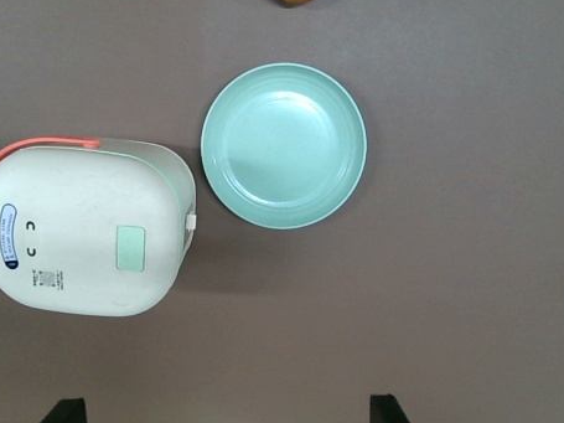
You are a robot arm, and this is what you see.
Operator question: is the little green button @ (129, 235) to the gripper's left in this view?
yes

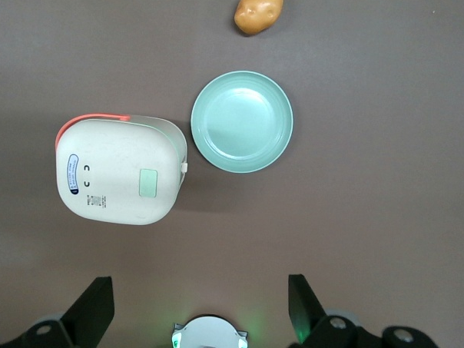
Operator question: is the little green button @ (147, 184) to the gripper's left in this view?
yes

